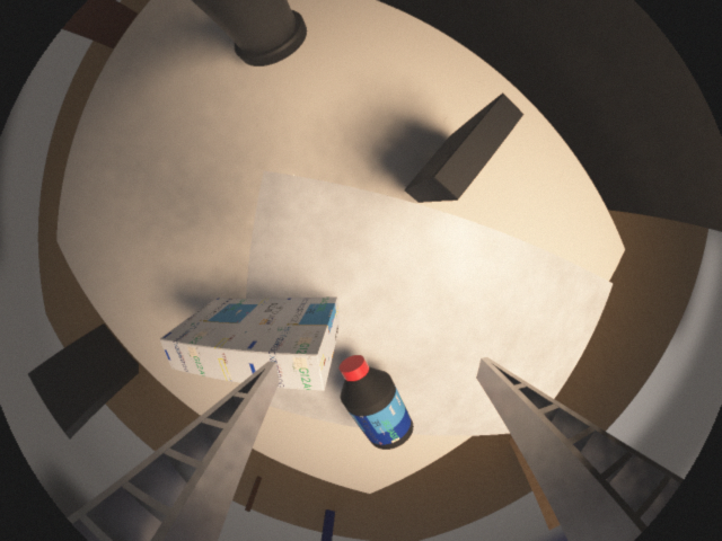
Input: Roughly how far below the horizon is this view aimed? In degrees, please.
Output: 75
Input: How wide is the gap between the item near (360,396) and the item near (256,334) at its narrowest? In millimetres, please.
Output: 35
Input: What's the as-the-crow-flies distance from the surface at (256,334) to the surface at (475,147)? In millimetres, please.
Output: 209
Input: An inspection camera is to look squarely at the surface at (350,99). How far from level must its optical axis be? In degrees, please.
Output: 90
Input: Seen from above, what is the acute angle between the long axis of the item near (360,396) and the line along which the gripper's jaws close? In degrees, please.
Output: 67
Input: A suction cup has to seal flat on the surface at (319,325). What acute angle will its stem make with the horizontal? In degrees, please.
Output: 0
